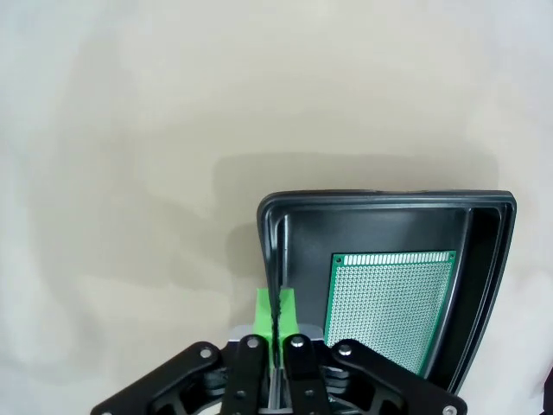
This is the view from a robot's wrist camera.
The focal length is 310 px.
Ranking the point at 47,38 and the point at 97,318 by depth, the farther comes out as the point at 97,318.
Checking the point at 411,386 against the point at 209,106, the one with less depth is the point at 411,386.
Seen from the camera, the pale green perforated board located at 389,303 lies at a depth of 0.162 m.
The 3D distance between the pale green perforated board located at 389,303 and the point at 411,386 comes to 0.085 m.
